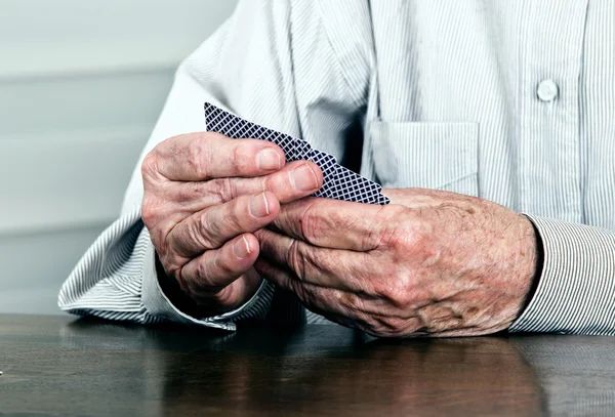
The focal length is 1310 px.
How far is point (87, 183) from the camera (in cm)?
109.2
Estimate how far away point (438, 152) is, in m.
0.903
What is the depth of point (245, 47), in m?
0.942
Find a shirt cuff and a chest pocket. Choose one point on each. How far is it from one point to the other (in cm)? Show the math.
Shirt cuff: at (178, 316), depth ≈ 79.2 cm
Chest pocket: at (426, 155), depth ≈ 90.8 cm
Gap in the image plane ≈ 19.0 cm
Depth gap = 90.8 - 79.2 = 11.6 cm
Distance = √(gap in the image plane² + depth gap²) = √(19.0² + 11.6²) = 22.3 cm
